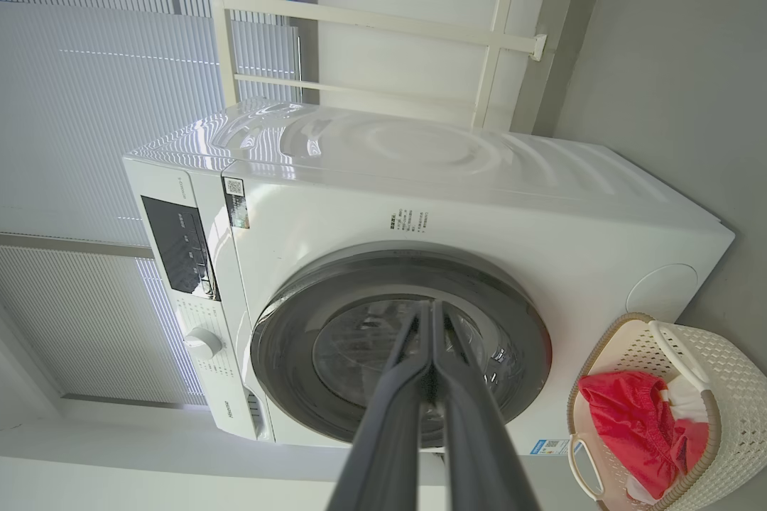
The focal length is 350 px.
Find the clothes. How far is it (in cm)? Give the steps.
Position in the image: (628, 419)
Endpoints: (609, 449), (661, 397)
Size in the image = sqrt((661 - 609)^2 + (449 - 397)^2) = 74 px
True size ≈ 10.8 cm
Distance = focal length * true size / size in the image = 350 * 10.8 / 74 = 51.1 cm
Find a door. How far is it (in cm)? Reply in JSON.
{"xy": [286, 340], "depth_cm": 50.7}
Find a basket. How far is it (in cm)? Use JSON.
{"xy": [748, 405], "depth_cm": 33.9}
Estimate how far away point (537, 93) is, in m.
1.07
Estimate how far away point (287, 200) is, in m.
0.42
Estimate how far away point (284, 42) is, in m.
1.05
